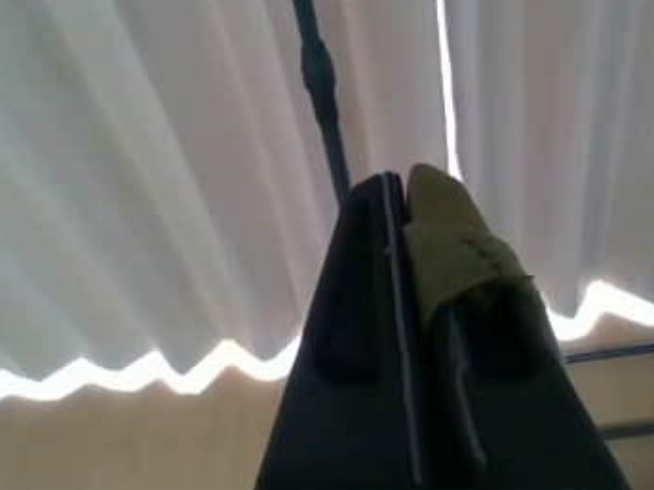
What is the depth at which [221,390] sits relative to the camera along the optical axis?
1438mm

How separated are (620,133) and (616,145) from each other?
0.024m

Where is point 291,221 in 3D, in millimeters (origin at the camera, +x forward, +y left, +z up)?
(1152, 63, 44)

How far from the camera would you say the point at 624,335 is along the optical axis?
1.295m

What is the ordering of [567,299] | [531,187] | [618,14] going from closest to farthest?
[618,14] < [531,187] < [567,299]

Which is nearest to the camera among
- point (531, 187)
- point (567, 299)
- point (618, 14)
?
point (618, 14)

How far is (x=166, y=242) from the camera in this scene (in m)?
1.206

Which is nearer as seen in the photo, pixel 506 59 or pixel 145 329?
pixel 506 59

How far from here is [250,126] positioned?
99.1 cm

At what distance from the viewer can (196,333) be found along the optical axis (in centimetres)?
142.9

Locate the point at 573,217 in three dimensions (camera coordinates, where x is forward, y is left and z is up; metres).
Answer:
(1.123, -0.451, 0.050)

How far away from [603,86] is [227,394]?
3.274 feet

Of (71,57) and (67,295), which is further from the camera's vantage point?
(67,295)

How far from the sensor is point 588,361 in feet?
4.168

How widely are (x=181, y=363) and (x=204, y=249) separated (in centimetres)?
36.7

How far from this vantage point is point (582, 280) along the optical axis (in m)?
1.274

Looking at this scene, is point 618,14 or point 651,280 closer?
point 618,14

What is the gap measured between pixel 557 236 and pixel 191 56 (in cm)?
74.2

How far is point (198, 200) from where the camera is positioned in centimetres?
109.6

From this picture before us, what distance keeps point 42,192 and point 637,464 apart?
3.786 ft

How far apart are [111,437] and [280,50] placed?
0.980 meters

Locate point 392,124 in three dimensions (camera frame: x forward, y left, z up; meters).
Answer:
(1.007, -0.107, 0.196)

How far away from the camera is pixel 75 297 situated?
1306mm
